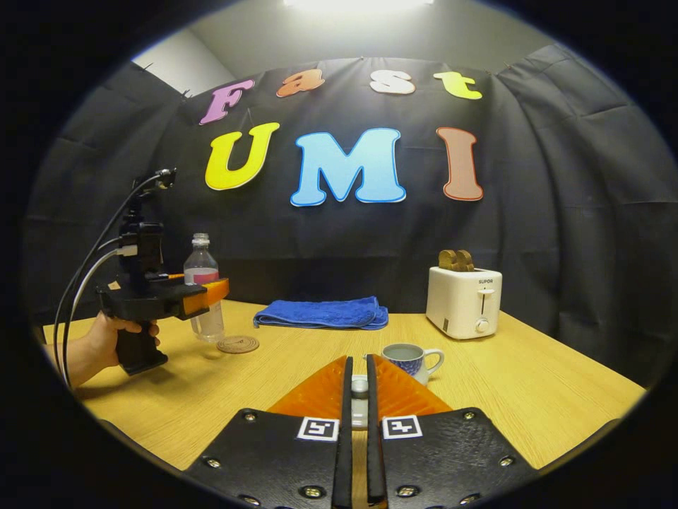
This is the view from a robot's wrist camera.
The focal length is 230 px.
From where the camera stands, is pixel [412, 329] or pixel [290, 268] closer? pixel [412, 329]
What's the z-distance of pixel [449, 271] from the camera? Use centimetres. around 46.3 cm
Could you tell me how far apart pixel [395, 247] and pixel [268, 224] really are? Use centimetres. around 40.7 cm
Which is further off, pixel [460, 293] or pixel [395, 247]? pixel [395, 247]
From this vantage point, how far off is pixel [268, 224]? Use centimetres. around 70.0 cm
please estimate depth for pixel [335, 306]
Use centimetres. around 64.4 cm
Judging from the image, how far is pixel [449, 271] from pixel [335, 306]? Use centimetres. around 34.1 cm
